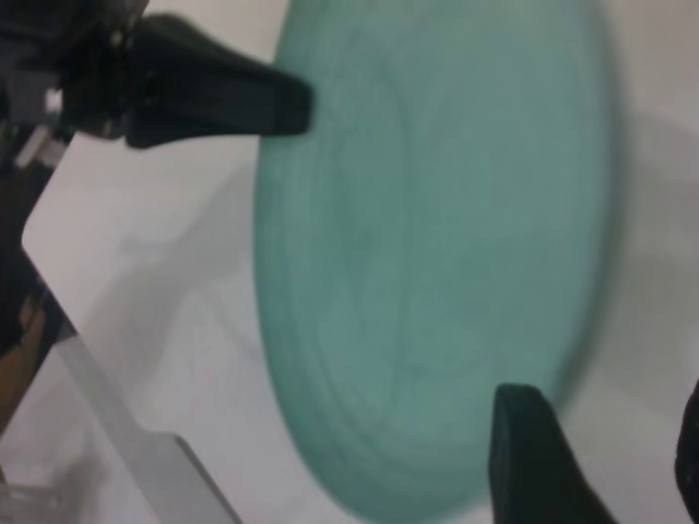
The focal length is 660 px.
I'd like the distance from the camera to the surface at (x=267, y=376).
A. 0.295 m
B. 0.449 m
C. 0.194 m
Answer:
B. 0.449 m
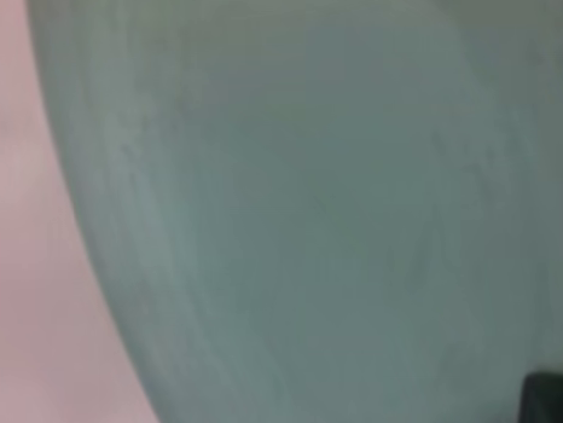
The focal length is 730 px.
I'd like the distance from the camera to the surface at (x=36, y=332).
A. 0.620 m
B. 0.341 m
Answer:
B. 0.341 m
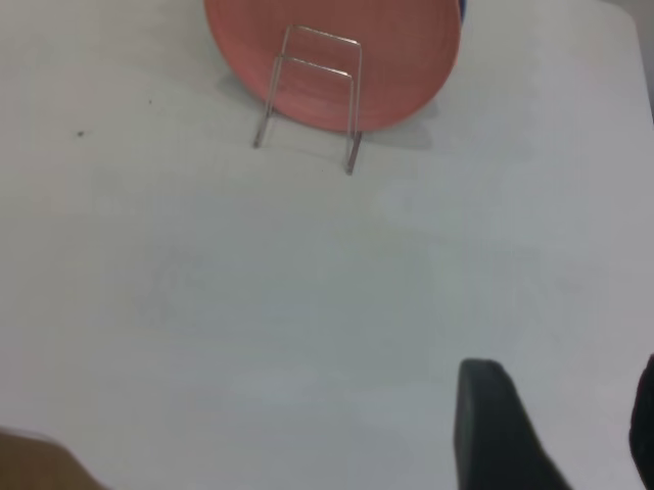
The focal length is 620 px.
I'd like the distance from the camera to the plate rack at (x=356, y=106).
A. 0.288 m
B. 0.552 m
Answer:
B. 0.552 m
